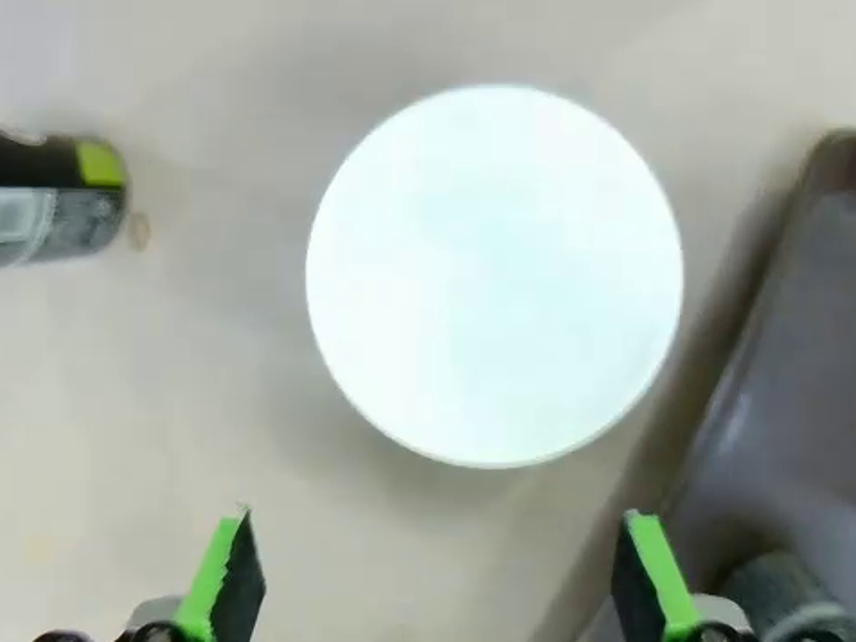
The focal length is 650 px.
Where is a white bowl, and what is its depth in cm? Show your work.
Position in the image: (495, 274)
Edges: (494, 87), (494, 466)
Span in pixels = 466 - 87 = 379 px
Real span ≈ 11.6 cm
Distance from the camera = focal length × real span / span in pixels = 650 × 11.6 / 379 = 19.9 cm
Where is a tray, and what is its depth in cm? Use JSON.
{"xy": [849, 407], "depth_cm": 23.2}
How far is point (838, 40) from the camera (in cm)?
21.3
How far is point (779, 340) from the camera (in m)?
0.232
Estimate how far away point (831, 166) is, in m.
0.207
